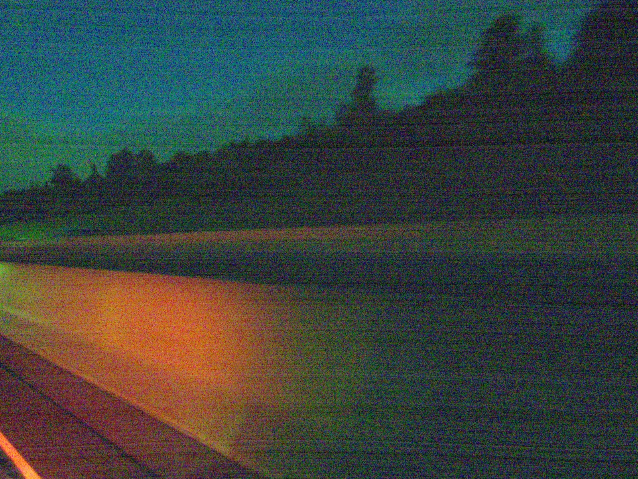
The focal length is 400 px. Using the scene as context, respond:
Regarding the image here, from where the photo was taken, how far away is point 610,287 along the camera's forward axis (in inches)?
117

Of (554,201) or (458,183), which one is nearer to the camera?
(554,201)

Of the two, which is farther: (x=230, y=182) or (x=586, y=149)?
(x=230, y=182)

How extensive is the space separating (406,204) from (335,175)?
1212cm

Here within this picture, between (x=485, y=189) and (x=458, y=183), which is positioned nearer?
(x=485, y=189)

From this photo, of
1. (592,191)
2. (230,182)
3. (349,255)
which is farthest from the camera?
(230,182)

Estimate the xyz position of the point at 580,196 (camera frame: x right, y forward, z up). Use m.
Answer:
(14.33, 22.77, 2.28)

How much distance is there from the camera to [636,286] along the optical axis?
103 inches

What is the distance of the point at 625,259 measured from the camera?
9.70 ft

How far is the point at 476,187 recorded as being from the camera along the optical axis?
27.8 meters

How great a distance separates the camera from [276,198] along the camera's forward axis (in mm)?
41087

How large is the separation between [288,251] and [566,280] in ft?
9.82

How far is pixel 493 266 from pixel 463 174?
28.6 meters

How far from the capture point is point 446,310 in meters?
2.08

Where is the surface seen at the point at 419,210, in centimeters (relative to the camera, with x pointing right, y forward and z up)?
(692, 2804, 199)

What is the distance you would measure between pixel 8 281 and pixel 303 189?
113 feet

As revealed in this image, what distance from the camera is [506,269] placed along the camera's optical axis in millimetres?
3429

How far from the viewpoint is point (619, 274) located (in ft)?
9.81

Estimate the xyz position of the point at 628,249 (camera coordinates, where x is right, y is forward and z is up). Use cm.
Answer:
(223, 301, -7)

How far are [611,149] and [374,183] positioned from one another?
1611cm

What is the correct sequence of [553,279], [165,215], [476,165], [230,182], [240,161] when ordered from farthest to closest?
[240,161] > [165,215] > [230,182] > [476,165] > [553,279]

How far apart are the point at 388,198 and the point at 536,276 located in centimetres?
2867

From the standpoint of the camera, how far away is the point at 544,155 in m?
28.2
